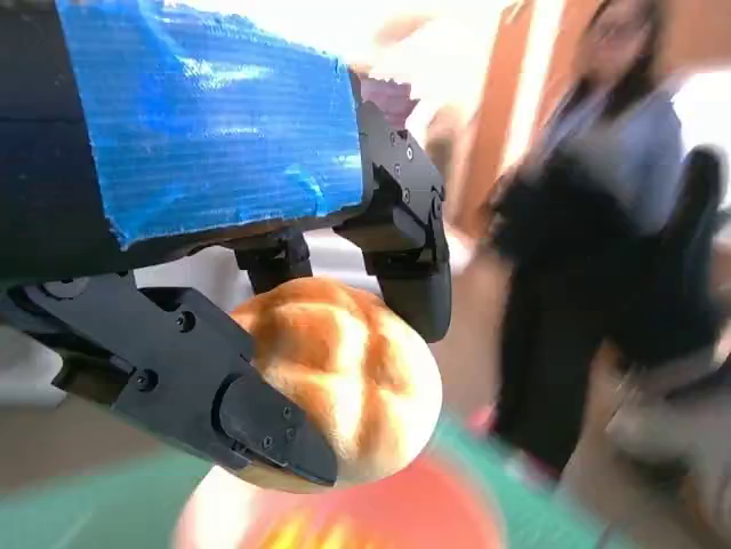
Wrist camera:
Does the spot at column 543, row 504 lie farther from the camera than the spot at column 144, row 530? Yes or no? yes
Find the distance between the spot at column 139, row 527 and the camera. I'd estimate 0.364 m.
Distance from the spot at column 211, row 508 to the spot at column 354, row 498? About 0.128 m.
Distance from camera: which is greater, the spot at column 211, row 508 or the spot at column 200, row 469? The spot at column 200, row 469, I'd say.
